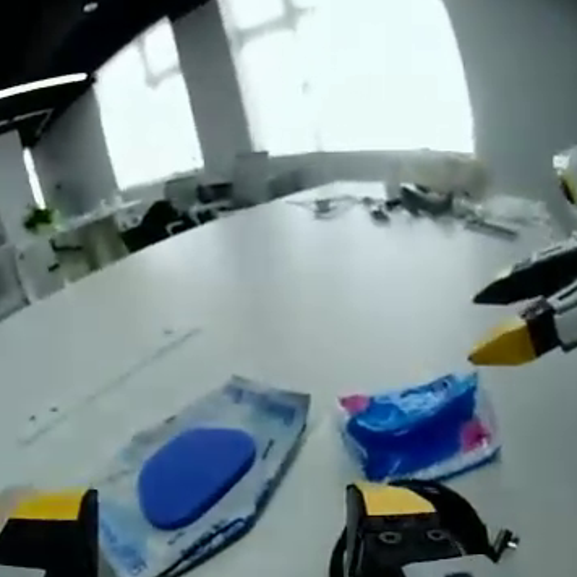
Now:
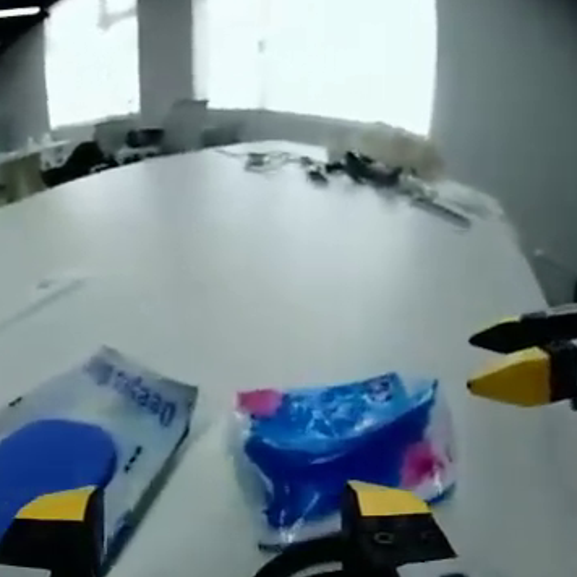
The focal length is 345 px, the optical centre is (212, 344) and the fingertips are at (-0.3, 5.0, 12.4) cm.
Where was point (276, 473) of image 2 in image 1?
[370, 445]
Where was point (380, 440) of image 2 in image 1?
[440, 418]
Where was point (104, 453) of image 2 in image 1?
[247, 447]
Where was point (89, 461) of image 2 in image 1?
[236, 453]
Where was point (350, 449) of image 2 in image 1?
[420, 424]
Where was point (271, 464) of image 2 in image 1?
[366, 438]
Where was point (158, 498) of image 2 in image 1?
[289, 469]
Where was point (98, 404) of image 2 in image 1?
[238, 415]
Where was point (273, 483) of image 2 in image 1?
[367, 452]
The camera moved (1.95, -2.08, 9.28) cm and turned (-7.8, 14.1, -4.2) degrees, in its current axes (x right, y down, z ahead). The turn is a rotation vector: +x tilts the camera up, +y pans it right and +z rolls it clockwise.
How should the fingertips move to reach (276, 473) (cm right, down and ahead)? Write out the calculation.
In image 1: (370, 445)
Lens distortion: too large to triangulate
Depth ≈ 16.8 cm
Right of the camera ≈ 3.3 cm
Down from the camera ≈ 6.7 cm
From the fingertips = (right, down, depth) - fingertips = (3.3, 6.7, 16.8) - (-0.3, 5.0, 12.4) = (3.6, 1.7, 4.4) cm
If I closed now, would that point be between the fingertips? no
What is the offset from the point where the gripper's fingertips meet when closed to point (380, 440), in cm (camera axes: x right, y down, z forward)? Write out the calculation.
In image 1: (440, 418)
Lens distortion: too large to triangulate
Depth ≈ 17.7 cm
Right of the camera ≈ 9.7 cm
Down from the camera ≈ 5.5 cm
From the fingertips = (right, down, depth) - fingertips = (9.7, 5.5, 17.7) - (-0.3, 5.0, 12.4) = (10.0, 0.5, 5.3) cm
If I closed now, would that point be between the fingertips? no
